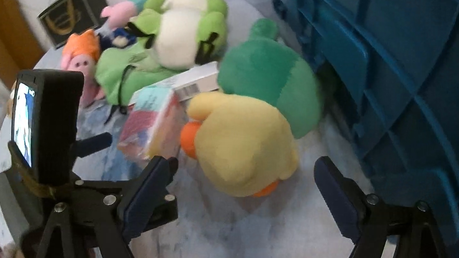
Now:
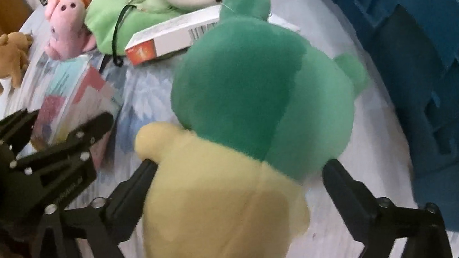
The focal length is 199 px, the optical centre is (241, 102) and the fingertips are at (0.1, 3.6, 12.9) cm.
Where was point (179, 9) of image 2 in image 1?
[169, 69]
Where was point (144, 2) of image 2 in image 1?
[142, 61]
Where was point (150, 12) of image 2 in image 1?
[146, 71]
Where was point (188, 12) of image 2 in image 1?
[175, 71]
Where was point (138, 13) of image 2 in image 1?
[137, 73]
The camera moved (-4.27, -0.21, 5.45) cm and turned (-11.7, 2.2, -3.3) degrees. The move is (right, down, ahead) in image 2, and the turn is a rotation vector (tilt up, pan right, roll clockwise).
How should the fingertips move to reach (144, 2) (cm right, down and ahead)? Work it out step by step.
Match in image 1: (142, 61)
Lens distortion: too large to triangulate
Estimated depth ≈ 24.6 cm
Right of the camera ≈ -14.6 cm
Down from the camera ≈ -14.9 cm
Offset = (right, down, depth) - fingertips = (-14.6, -14.9, 24.6) - (0.1, 3.6, 12.9) = (-14.7, -18.5, 11.7) cm
Would closing now pinch that exact spot? no
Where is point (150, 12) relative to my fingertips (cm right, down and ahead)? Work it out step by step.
Match in image 1: (146, 71)
Lens distortion: too large to triangulate
Estimated depth ≈ 21.0 cm
Right of the camera ≈ -11.4 cm
Down from the camera ≈ -11.2 cm
Offset = (right, down, depth) - fingertips = (-11.4, -11.2, 21.0) - (0.1, 3.6, 12.9) = (-11.5, -14.8, 8.1) cm
Would closing now pinch that exact spot? no
